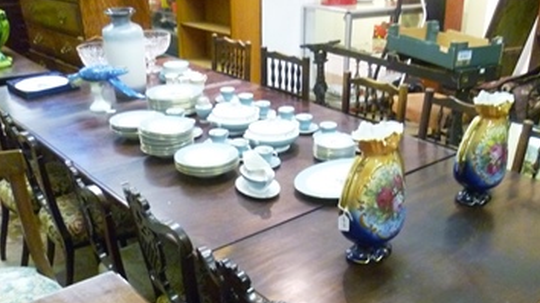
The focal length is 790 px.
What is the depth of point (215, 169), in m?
2.506
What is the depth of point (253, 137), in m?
2.704
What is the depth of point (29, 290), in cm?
238.0
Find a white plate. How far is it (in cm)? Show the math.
Location: (206, 156)
Opposite edges: (174, 159), (238, 154)
Size in pixels = √((238 - 174)² + (159 - 154)²) = 64 px
Actual size ≈ 20.9 cm
Distance = focal length × actual size / size in pixels = 790 × 20.9 / 64 = 258.0 cm
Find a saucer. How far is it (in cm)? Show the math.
Location: (258, 194)
Opposite edges: (235, 186), (279, 192)
Size in pixels = √((279 - 235)² + (192 - 186)²) = 44 px
Actual size ≈ 13.8 cm
Distance = focal length × actual size / size in pixels = 790 × 13.8 / 44 = 247.8 cm
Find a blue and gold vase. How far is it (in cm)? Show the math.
Location: (374, 198)
Opposite edges: (363, 264), (386, 127)
Size in pixels = √((386 - 363)² + (264 - 127)²) = 139 px
Actual size ≈ 35.6 cm
Distance = focal length × actual size / size in pixels = 790 × 35.6 / 139 = 202.3 cm
